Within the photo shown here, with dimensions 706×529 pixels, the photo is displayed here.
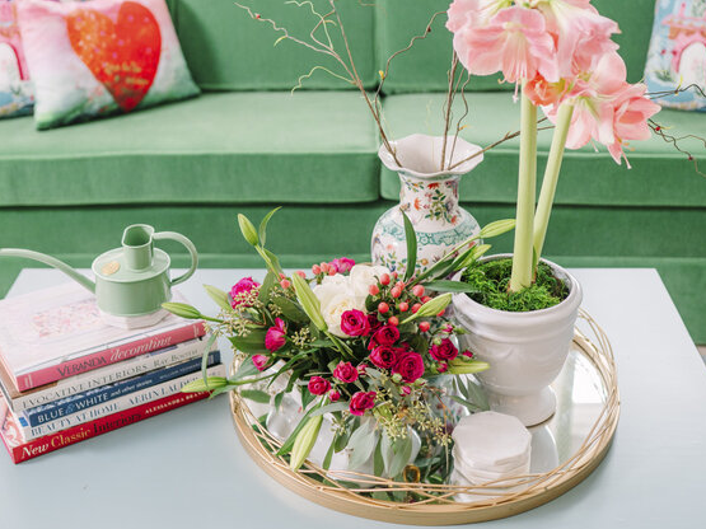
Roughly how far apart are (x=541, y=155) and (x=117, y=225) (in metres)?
1.09

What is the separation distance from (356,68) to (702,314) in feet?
3.98

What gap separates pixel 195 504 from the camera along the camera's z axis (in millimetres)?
1173

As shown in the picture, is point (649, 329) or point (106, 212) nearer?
point (649, 329)

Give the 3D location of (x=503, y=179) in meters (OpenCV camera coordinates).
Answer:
(0.37, -0.21, 2.15)

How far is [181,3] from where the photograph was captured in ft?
8.80

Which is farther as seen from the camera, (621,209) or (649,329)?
(621,209)

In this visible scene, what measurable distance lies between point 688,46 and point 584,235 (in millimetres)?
632

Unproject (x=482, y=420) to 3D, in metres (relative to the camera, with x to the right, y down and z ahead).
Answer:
(0.18, 0.22, 1.22)

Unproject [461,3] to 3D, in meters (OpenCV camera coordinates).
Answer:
(0.13, -0.30, 1.01)

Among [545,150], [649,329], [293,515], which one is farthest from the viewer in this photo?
[545,150]

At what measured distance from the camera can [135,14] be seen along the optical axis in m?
2.46

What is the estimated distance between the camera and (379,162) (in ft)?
7.15

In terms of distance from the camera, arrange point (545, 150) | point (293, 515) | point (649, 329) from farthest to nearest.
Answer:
point (545, 150) > point (649, 329) > point (293, 515)

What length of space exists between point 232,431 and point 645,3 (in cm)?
192

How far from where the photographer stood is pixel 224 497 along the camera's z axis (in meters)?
1.18

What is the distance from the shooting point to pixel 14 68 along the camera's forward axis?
2.41 metres

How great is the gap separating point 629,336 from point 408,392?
0.61 meters

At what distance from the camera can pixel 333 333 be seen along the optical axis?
1121 millimetres

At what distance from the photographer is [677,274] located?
2.21m

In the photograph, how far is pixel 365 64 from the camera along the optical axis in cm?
269

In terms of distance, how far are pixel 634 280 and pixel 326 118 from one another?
1.02 meters

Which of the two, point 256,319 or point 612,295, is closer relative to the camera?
point 256,319
